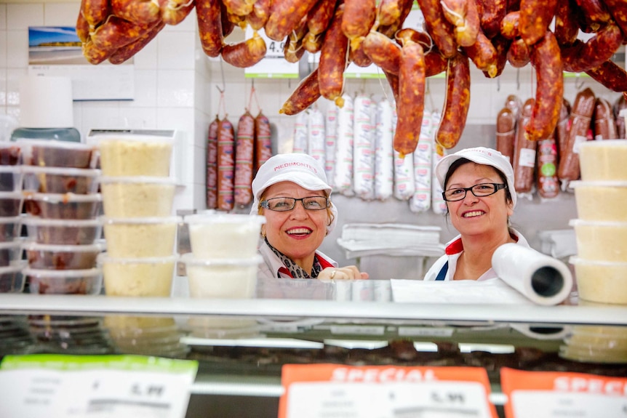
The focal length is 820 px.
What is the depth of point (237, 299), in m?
0.834
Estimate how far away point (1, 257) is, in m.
0.869
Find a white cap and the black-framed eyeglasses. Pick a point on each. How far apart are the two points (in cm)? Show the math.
White cap: pixel (294, 174), depth ≈ 157.6 cm
Black-framed eyeglasses: pixel (292, 203), depth ≈ 161.0 cm
Difference in the image plane ≈ 5.6 cm
Depth difference = 161.0 - 157.6 = 3.4 cm
Distance = sqrt(difference in the image plane^2 + depth difference^2) = sqrt(5.6^2 + 3.4^2) = 6.6 cm
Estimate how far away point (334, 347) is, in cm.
76.7
